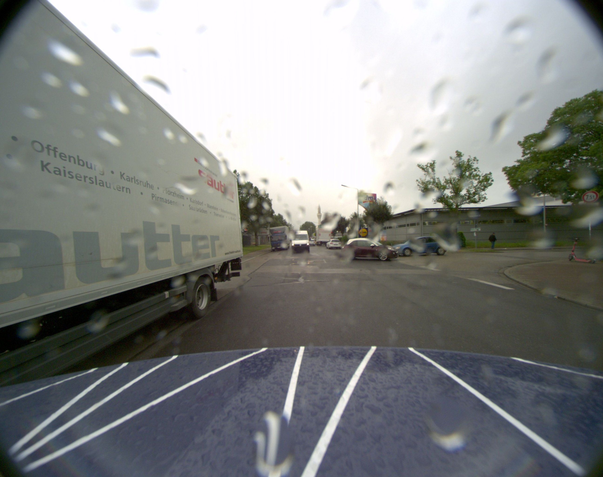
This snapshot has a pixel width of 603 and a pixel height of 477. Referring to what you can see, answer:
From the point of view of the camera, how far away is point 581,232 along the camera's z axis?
28.5 metres

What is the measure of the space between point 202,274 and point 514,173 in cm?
1820

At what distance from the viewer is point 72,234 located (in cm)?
198

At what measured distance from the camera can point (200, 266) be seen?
427 cm

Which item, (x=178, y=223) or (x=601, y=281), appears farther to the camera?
(x=601, y=281)

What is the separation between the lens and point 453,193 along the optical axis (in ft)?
64.4

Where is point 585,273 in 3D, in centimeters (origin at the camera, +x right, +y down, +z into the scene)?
(1148, 131, 861)

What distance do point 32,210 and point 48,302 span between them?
0.76m

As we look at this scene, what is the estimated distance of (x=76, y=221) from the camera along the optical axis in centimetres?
202

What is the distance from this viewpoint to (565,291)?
20.4 feet

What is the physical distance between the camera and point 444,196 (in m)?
20.5

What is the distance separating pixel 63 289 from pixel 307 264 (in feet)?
40.1

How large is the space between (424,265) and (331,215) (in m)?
31.9

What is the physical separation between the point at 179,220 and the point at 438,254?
57.1 ft

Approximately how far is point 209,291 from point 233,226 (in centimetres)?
239

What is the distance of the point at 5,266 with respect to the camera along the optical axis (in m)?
1.53

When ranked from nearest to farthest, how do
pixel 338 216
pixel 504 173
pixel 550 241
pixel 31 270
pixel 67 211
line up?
pixel 31 270
pixel 67 211
pixel 504 173
pixel 550 241
pixel 338 216

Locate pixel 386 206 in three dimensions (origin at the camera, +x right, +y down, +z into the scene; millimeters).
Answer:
(11165, -4621, 28329)

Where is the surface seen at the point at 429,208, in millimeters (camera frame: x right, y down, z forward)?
(15936, -4053, 26718)

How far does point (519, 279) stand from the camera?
8.02m

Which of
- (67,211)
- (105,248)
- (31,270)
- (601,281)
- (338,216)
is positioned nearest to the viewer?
(31,270)

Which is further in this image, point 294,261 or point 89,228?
point 294,261

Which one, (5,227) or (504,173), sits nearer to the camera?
(5,227)
